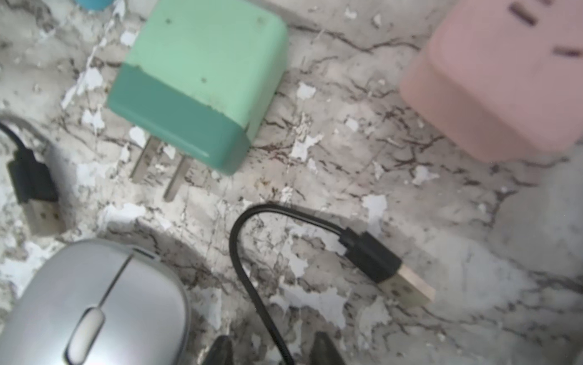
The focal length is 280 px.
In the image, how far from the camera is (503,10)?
0.271ft

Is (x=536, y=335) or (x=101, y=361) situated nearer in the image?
(x=101, y=361)

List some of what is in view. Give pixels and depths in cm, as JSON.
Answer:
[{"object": "pink power strip", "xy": [534, 51], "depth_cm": 8.2}, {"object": "green charger", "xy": [199, 73], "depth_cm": 8.0}]

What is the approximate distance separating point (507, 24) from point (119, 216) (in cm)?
13.4

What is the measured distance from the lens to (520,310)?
100 millimetres

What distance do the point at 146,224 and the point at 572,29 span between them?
0.457 feet

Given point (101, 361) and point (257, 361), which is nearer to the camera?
point (101, 361)

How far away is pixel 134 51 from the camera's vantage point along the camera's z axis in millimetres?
80

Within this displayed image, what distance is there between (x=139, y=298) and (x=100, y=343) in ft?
0.051

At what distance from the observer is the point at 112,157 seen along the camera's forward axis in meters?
0.102

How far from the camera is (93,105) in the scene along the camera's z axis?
10.3 centimetres

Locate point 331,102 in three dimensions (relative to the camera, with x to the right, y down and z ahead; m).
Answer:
(0.014, -0.027, 0.105)

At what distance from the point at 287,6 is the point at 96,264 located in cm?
10.8

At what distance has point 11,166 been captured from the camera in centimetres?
8.8

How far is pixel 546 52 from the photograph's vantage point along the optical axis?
0.082 metres

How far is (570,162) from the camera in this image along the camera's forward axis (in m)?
0.105

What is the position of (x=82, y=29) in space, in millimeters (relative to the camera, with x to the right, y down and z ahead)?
(-83, -57, 106)
